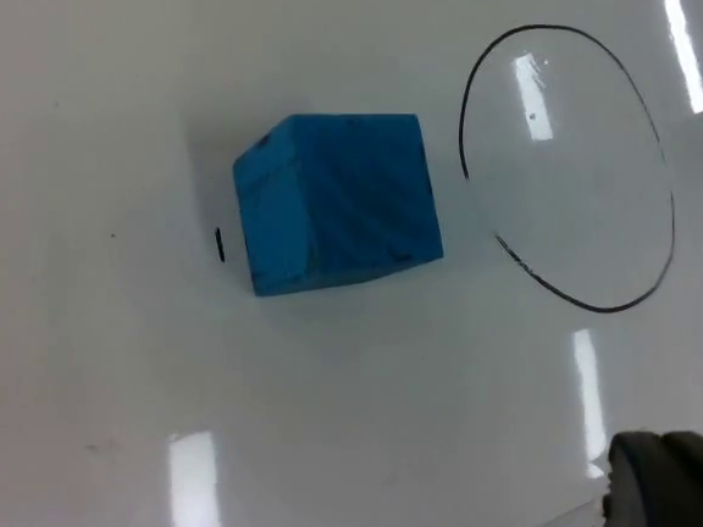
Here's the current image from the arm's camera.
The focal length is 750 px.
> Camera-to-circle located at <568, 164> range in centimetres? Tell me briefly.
The depth at the circle located at <568, 164> is 36.9 cm.
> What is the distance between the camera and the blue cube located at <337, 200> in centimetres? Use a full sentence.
The picture puts the blue cube located at <337, 200> at a depth of 23.2 cm.
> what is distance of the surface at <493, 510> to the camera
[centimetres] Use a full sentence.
The z-distance from the camera to the surface at <493, 510> is 30.1 cm.
